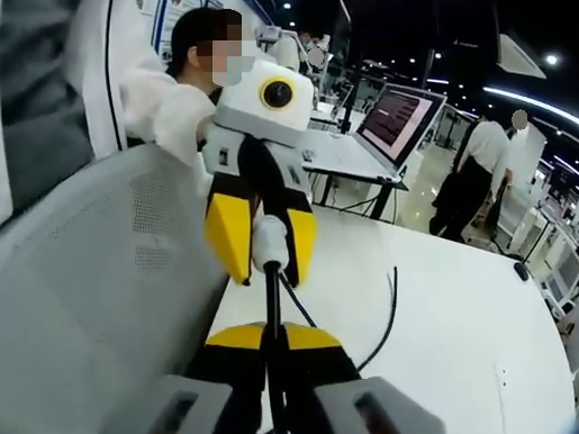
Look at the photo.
(1) What's the distance to point (157, 329) from the camera position?
Solution: 241 mm
(2) How far does the camera sit from point (92, 301)?
Solution: 165 mm
(3) Point (419, 276) or point (335, 119): which one is nearer the camera?
Solution: point (419, 276)
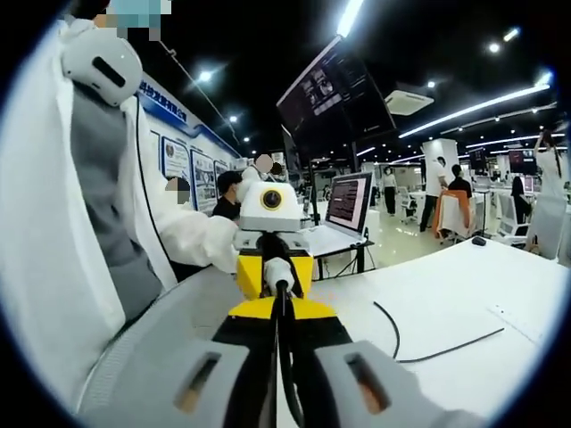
(4) What's the distance to point (263, 230) from the camera position?
Solution: 242 mm
(5) How far does the camera sit from the gland @ (277, 272)?
Solution: 134 mm
(6) Point (238, 137) or point (387, 233): which one is nearer the camera?
Solution: point (387, 233)
